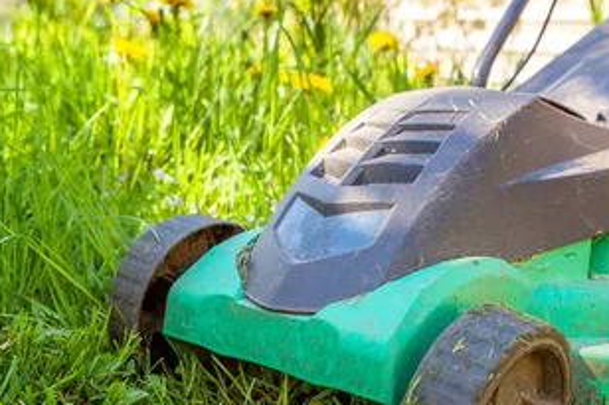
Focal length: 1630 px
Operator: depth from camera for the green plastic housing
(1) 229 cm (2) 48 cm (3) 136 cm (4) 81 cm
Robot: (3)
